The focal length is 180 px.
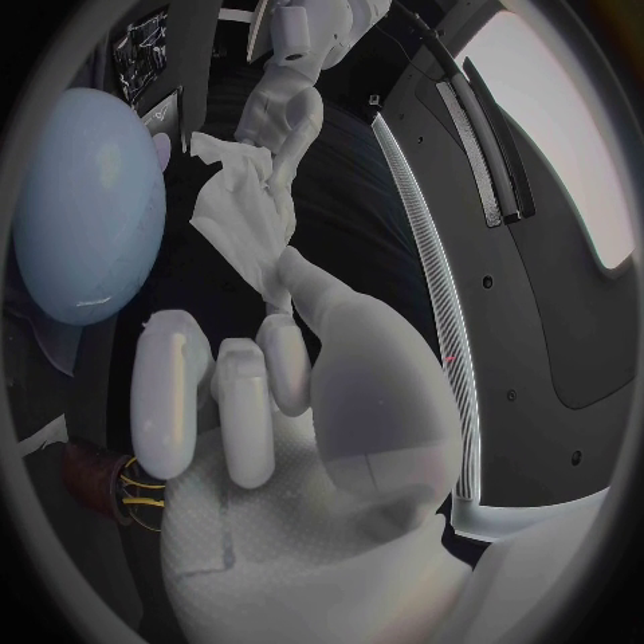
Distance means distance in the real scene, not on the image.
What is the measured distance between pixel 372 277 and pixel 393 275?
229mm

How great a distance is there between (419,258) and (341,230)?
85.7 cm

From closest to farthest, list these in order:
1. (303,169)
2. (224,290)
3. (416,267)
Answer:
(224,290) < (303,169) < (416,267)

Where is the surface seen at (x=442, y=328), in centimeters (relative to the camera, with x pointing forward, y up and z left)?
(124.7, -4.1, -100.1)

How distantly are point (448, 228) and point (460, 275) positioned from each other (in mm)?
351

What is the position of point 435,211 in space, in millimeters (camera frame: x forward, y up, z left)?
(1331, 810, -1081)

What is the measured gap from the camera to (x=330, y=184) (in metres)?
1.11

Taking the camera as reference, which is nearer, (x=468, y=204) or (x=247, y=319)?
(x=247, y=319)

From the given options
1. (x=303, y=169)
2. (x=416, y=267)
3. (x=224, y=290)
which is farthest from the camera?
(x=416, y=267)

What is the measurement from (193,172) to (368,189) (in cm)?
127.9

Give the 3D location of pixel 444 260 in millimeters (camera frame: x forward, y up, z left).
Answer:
(1271, 410, -1076)

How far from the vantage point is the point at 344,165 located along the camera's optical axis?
4.195ft

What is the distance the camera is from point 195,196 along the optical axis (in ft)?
2.06

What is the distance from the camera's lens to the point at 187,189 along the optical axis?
0.62 m

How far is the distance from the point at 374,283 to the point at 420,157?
4.678 ft

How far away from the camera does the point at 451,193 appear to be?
116.8 cm

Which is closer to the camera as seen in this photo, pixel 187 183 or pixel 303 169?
pixel 187 183

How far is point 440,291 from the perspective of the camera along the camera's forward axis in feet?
4.21

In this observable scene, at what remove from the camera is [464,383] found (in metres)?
1.04

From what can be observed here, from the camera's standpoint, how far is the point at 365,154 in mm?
1547

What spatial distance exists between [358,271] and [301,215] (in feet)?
1.36

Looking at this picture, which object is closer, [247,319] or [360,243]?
[247,319]

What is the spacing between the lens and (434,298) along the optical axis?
1323 millimetres
